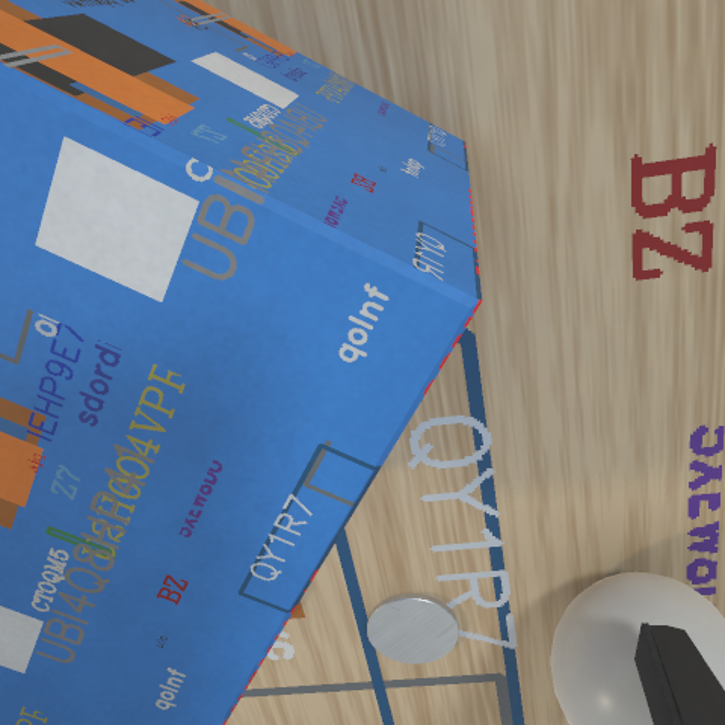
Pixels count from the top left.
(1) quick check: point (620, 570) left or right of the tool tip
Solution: right
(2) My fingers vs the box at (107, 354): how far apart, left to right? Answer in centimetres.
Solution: 3.2 centimetres to the left
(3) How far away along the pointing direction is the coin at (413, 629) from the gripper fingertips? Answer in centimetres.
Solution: around 3.3 centimetres
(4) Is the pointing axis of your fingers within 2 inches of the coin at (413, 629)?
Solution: yes
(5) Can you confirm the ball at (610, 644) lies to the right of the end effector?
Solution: yes
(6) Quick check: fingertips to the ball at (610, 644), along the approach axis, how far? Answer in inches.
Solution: around 0.3 inches
